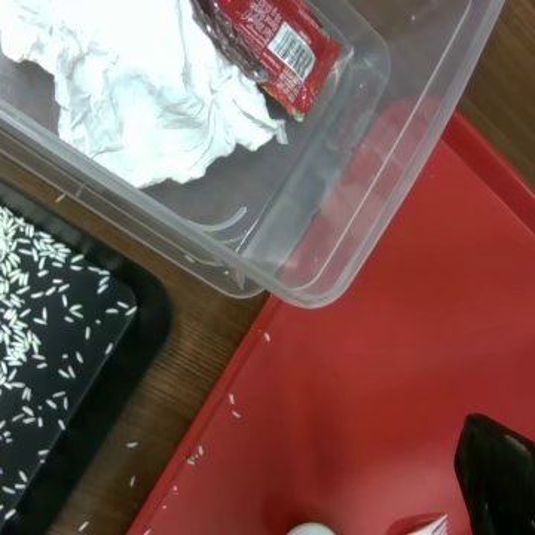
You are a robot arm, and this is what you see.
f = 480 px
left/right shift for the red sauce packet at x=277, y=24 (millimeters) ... 28 right
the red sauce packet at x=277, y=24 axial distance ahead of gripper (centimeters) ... 22.5
